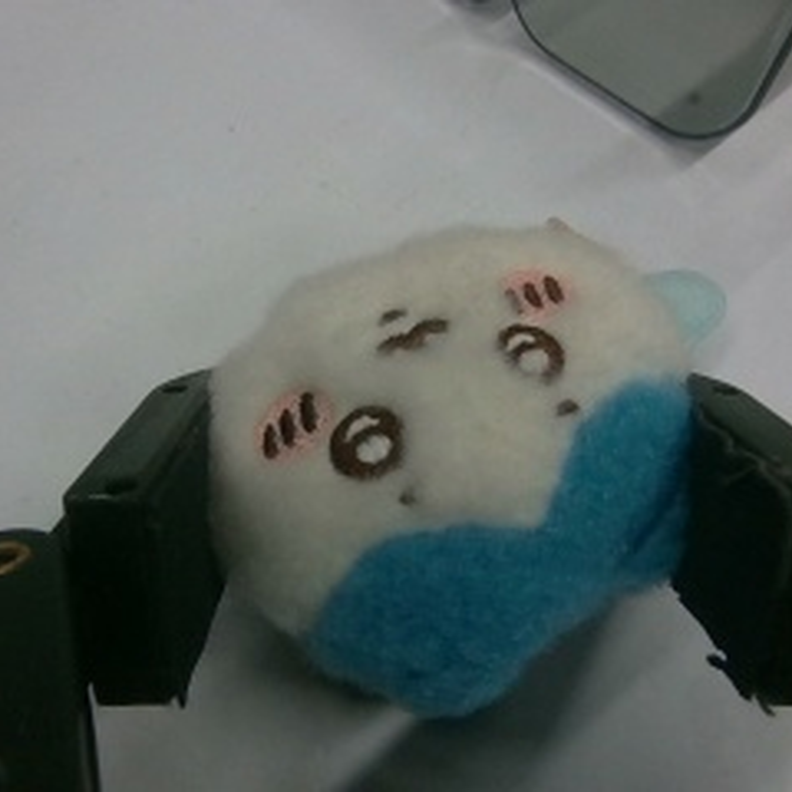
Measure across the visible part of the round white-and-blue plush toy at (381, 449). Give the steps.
Actual span ~ 5.5 cm
Opposite edges: (211, 421), (683, 501)
Apparent span = sqrt((683 - 211)**2 + (501 - 421)**2) = 479 px
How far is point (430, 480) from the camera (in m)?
0.07
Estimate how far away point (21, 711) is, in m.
0.05
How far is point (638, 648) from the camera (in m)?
0.10
